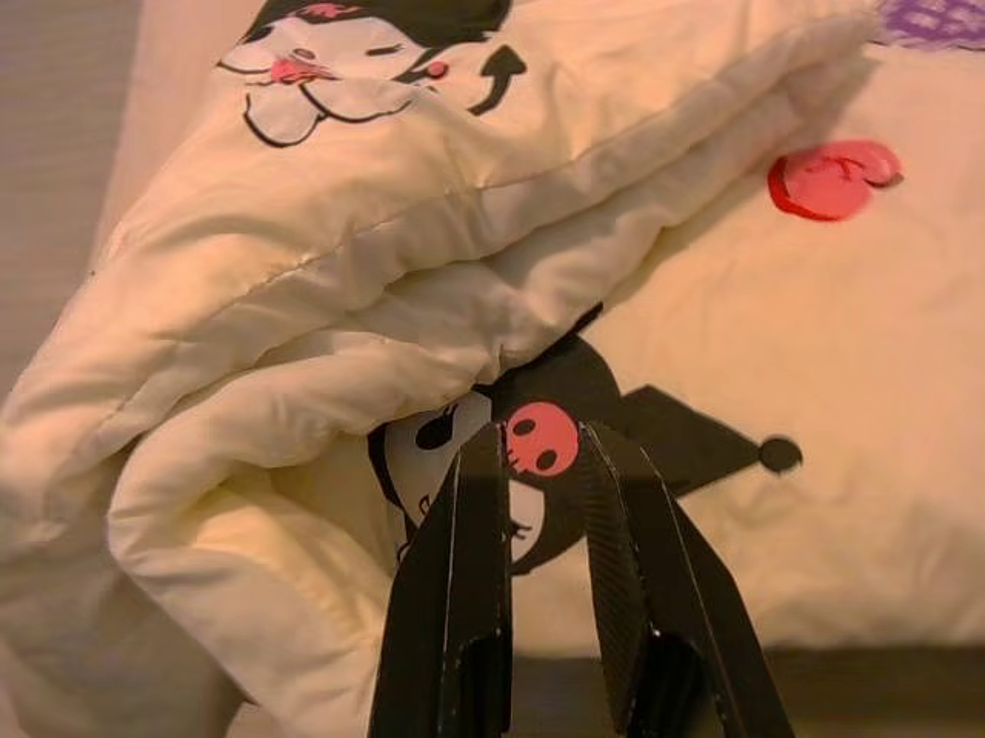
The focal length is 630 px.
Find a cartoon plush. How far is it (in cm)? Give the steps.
Pixel: (343, 62)
Opposite edges: (245, 80), (488, 40)
Size in the image = √((488 − 245)² + (80 − 40)²) = 246 px
True size ≈ 13.3 cm
Depth = focal length × true size / size in the image = 630 × 13.3 / 246 = 34.1 cm
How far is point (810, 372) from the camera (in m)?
0.319
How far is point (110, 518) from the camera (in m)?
0.208
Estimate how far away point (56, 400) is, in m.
0.216
